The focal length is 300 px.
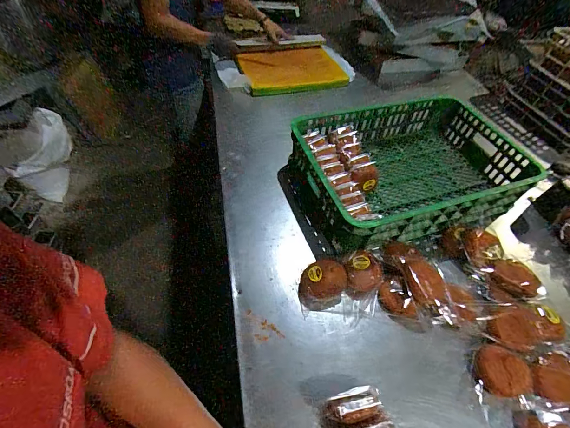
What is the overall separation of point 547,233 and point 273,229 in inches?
29.88

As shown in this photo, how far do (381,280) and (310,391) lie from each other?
28.0 centimetres

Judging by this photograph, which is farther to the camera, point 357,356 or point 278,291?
point 278,291

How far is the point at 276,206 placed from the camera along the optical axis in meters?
0.853

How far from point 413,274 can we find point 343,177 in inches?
11.65

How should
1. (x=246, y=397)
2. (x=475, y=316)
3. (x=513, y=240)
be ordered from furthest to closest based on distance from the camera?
(x=513, y=240) > (x=475, y=316) > (x=246, y=397)

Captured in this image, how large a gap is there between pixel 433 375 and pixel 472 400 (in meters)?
0.078

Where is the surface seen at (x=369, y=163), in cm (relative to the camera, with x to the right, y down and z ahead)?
(23.6, -14.2, 85.6)

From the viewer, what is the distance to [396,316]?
67.0cm

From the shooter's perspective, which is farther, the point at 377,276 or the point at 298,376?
the point at 377,276

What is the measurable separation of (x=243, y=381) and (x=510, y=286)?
0.621 meters

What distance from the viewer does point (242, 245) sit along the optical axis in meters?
0.769

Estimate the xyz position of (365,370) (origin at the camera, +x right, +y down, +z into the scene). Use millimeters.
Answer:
(161, 311, 606)

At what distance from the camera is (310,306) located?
68.4cm

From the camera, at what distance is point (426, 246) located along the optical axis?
0.811 m

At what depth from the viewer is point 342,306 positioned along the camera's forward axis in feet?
2.254

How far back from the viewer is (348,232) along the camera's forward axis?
750mm

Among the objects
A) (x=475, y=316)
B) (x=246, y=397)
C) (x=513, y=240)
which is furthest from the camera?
(x=513, y=240)

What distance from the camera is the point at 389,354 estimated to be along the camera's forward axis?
0.630 meters

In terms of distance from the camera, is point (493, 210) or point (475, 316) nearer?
point (475, 316)

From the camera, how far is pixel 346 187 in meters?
0.801

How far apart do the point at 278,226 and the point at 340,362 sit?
356 millimetres

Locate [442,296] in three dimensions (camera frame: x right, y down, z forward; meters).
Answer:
(0.341, 0.178, 0.661)
